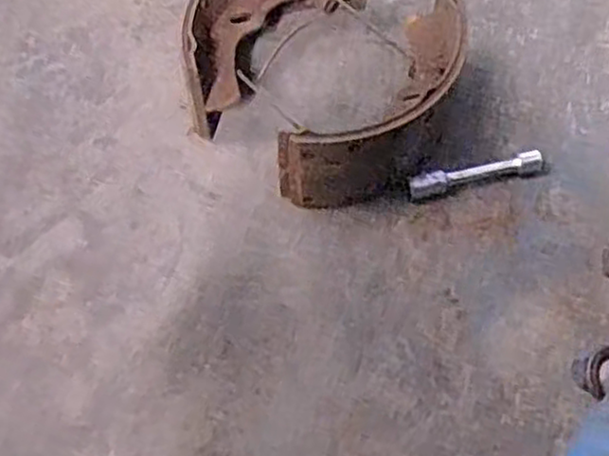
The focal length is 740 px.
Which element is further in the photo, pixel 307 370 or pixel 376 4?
pixel 376 4

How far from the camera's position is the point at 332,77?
84.5cm

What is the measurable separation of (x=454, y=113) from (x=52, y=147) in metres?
0.436

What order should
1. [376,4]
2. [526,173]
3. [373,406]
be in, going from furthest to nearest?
[376,4] > [526,173] > [373,406]

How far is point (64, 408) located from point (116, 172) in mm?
244

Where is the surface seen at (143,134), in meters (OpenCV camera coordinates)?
(-0.175, -0.103, 0.817)

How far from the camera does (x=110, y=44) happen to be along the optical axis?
865 millimetres

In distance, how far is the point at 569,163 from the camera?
2.650 feet

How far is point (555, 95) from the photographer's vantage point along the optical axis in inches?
33.28

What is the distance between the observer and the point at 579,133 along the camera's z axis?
825 millimetres

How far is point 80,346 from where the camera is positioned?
711 millimetres

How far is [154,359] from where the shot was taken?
706 millimetres

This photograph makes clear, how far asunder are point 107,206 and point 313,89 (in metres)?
0.259

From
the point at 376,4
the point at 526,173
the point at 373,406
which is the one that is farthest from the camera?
the point at 376,4

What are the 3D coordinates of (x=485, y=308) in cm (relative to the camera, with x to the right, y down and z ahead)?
(17.6, 7.8, 72.3)

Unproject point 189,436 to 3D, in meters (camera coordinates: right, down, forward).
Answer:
(-0.100, 0.183, 0.676)

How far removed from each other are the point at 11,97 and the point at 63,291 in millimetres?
239

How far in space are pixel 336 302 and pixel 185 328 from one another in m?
0.146

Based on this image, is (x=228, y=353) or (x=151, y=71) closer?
(x=228, y=353)

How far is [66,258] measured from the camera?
75.0 cm

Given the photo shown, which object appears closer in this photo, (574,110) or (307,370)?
(307,370)

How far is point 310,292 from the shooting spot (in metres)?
0.730

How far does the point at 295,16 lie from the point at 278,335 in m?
0.394
